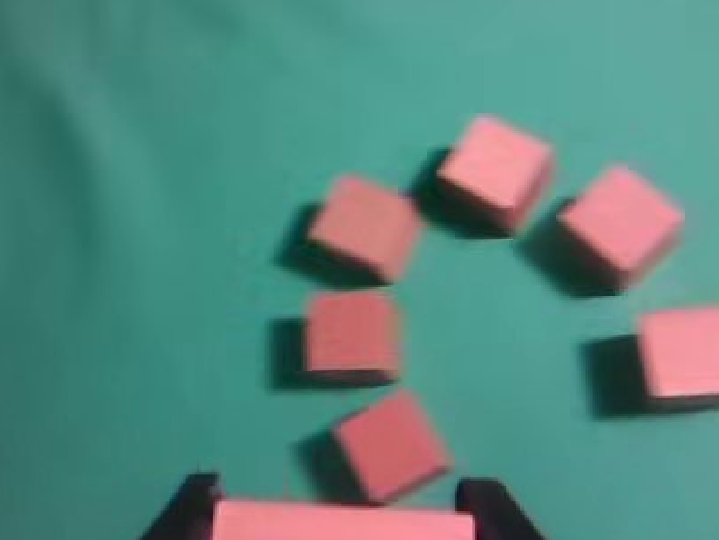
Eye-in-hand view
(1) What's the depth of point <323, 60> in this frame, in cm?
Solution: 41.6 centimeters
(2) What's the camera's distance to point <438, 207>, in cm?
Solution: 37.8 centimeters
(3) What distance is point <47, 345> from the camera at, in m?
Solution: 0.396 meters
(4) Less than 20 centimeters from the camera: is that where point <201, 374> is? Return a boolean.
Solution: false
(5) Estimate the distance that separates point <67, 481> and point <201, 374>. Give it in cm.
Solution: 7.3 centimeters
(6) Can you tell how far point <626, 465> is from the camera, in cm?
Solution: 33.0 centimeters
